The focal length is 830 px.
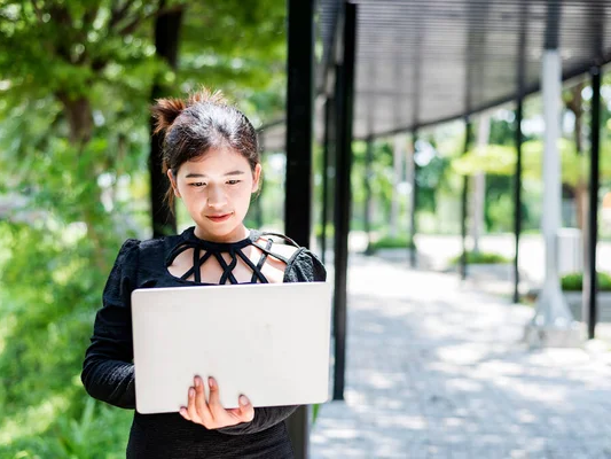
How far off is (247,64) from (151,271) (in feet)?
32.8

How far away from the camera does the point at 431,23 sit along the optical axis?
733 centimetres

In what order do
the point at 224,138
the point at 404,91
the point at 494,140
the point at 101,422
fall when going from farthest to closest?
1. the point at 494,140
2. the point at 404,91
3. the point at 101,422
4. the point at 224,138

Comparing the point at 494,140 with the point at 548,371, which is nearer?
the point at 548,371

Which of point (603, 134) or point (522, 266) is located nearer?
point (522, 266)

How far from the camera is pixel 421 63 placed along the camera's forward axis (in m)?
9.52

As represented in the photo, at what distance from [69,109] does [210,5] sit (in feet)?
6.35

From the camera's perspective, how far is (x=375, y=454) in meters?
5.16

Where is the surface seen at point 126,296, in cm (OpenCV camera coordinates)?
(-38, 14, 175)

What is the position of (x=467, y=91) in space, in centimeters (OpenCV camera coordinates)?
(232, -198, 1187)

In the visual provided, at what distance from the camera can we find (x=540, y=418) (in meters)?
6.01

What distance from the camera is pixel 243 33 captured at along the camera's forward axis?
29.9ft

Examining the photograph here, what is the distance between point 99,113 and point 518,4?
9.14 metres

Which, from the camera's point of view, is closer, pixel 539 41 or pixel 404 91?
pixel 539 41

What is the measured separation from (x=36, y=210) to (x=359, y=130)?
14.8 metres

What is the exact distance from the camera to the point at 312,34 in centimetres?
367

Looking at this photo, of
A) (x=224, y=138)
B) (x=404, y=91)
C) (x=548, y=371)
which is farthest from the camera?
(x=404, y=91)

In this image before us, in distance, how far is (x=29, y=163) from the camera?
606cm

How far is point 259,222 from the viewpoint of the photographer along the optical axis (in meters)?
21.9

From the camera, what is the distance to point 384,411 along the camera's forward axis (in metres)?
6.28

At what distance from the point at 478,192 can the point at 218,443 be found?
17607mm

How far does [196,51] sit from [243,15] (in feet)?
5.78

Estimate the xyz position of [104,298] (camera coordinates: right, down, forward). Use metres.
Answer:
(-0.43, 0.15, 1.77)
